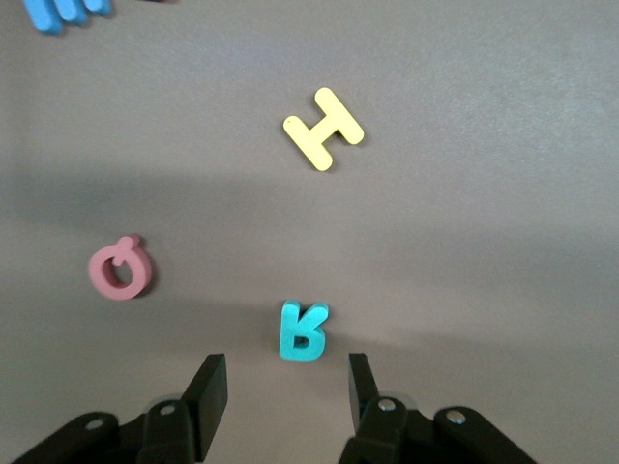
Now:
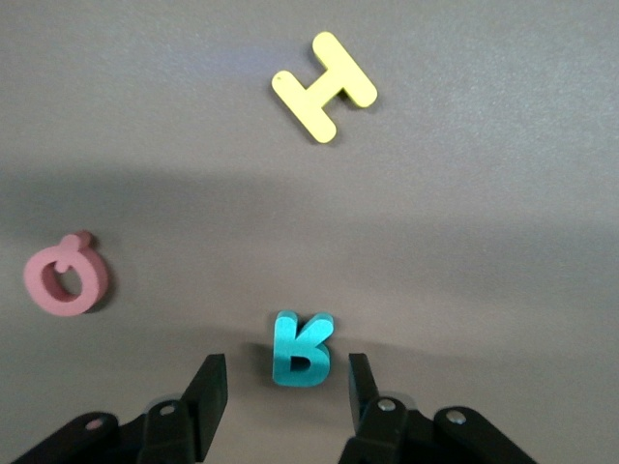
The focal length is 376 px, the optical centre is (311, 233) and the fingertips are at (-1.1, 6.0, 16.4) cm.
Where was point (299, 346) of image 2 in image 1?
[300, 328]
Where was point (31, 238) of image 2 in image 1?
[94, 237]
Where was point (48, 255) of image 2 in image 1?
[108, 252]
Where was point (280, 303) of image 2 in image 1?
[287, 293]
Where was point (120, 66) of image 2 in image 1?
[167, 107]
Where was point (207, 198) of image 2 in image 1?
[231, 210]
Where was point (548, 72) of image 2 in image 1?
[499, 118]
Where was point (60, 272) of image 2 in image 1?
[116, 265]
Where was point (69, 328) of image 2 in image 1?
[120, 309]
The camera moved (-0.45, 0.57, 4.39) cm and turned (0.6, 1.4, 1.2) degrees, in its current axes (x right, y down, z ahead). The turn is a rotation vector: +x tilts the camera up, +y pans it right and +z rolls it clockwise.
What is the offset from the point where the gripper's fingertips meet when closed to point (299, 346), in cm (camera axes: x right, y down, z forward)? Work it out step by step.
In image 1: (300, 328)
Lens distortion: small
Without the rotation = (300, 328) rotated by (-0.6, -1.4, -1.2) degrees = (293, 333)
Disparity in y = 333 − 346 = -13 px
Pixels from centre = 333 − 233 = 100 px
Depth = (focal length × move down − pixels from centre × move ahead) / disparity = (376 × 0.57 − 100 × 4.39) / (-13) = (214.32 − 439) / (-13) = -224.68 / (-13) = 17.3 cm
Right of the camera = (x − centre x) × depth / focal length = (299 − 311) × 17.3 / 376 = -0.6 cm
Down from the camera = (y − centre y) × depth / focal length = (346 − 233) × 17.3 / 376 = 5.2 cm
From the fingertips = (right, down, depth) − fingertips = (-0.6, 5.2, 17.3) − (-1.1, 6.0, 16.4) = (0.5, -0.8, 0.9) cm
Between the fingers? maybe
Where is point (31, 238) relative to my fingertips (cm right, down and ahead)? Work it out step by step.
In image 1: (94, 237)
Lens distortion: small
Without the rotation = (94, 237) rotated by (-0.6, -1.4, -1.2) degrees = (82, 246)
Disparity in x = 82 − 31 = 51 px
Pixels from centre = 82 − 311 = -229 px
Depth = (focal length × move right − pixels from centre × move ahead) / disparity = (376 × (-0.45) − (-229) × 4.39) / 51 = (-169.2 − (-1005.31)) / 51 = 836.11 / 51 = 16.4 cm
Right of the camera ≈ -12.4 cm
Down from the camera ≈ 0.2 cm
From the fingertips = (right, down, depth) − fingertips = (-12.4, 0.2, 16.4) − (-1.1, 6.0, 16.4) = (-11.3, -5.8, 0.0) cm
Between the fingers? no
